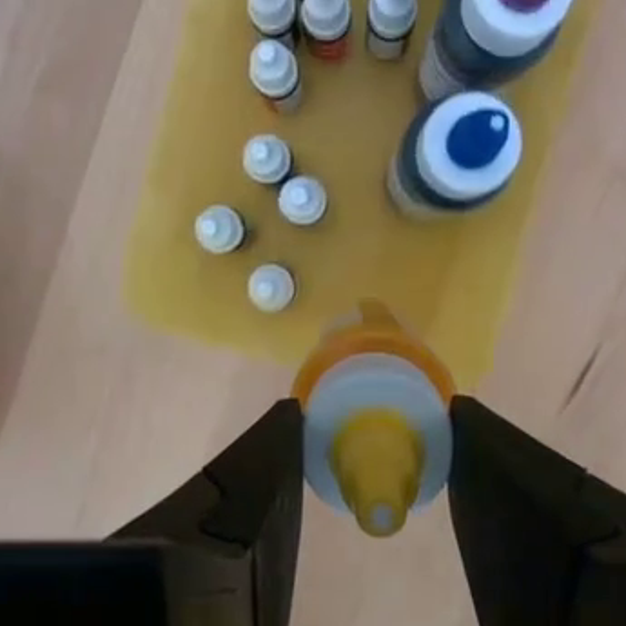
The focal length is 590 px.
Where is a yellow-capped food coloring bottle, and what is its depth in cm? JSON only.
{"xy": [371, 430], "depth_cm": 9.3}
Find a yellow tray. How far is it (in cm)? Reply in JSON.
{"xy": [184, 231], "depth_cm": 26.1}
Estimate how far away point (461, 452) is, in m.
0.090
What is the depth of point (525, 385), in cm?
26.4
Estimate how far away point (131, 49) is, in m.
0.252
